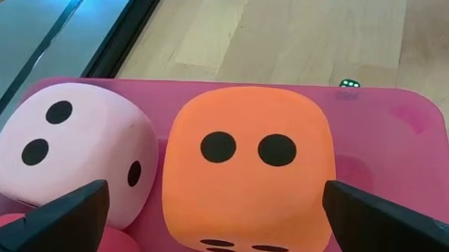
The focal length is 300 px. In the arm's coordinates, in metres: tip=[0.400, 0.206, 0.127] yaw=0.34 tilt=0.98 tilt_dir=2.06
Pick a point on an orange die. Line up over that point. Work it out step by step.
Orange die: pixel (248, 183)
Spot straight below the gripper: (220, 216)
Error right in the picture ≈ 0.013 m
Error up in the picture ≈ 0.013 m
Picture right, in the arm's axes = (cos(yaw), sin(yaw)) = (cos(0.34), sin(0.34)) = (0.943, 0.333)
Picture up, in the arm's axes = (-sin(yaw), cos(yaw)) = (-0.333, 0.943)
Move = error right · picture right + error up · picture up = 0.013 · (0.943, 0.333) + 0.013 · (-0.333, 0.943) = (0.008, 0.017) m
Goal = tip + move = (0.400, 0.206) + (0.008, 0.017) = (0.408, 0.223) m
Distance to move = √(0.008² + 0.017²) = 0.019 m
Lined up before moving (within 0.02 m)? 0.019 < 0.02, so yes
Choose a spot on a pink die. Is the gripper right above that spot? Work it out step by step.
Pink die: pixel (68, 151)
Spot straight below the gripper: (220, 216)
Error right in the picture ≈ -0.081 m
Error up in the picture ≈ 0.042 m
Picture right, in the arm's axes = (cos(yaw), sin(yaw)) = (cos(0.34), sin(0.34)) = (0.943, 0.333)
Picture up, in the arm's axes = (-sin(yaw), cos(yaw)) = (-0.333, 0.943)
Move = error right · picture right + error up · picture up = -0.081 · (0.943, 0.333) + 0.042 · (-0.333, 0.943) = (-0.090, 0.013) m
Goal = tip + move = (0.400, 0.206) + (-0.090, 0.013) = (0.310, 0.219) m
Distance to move = √((-0.090)² + 0.013²) = 0.091 m
Lined up (within 0.02 m)? 0.091 ≥ 0.02, so no
